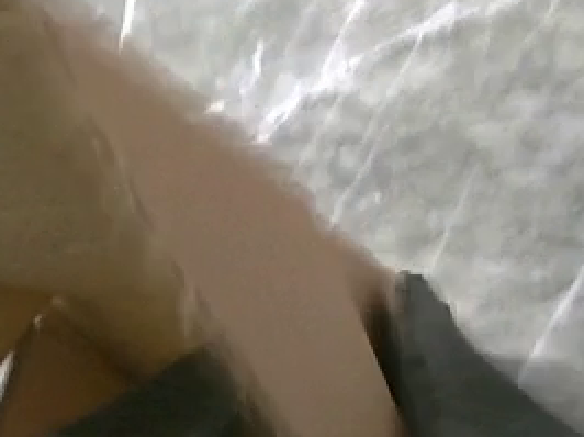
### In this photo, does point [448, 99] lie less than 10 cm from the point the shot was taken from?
no

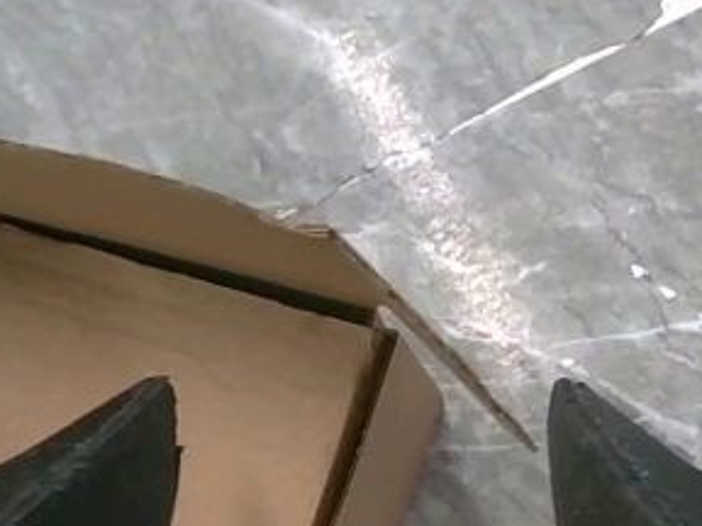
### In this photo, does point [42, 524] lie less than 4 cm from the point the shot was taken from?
no

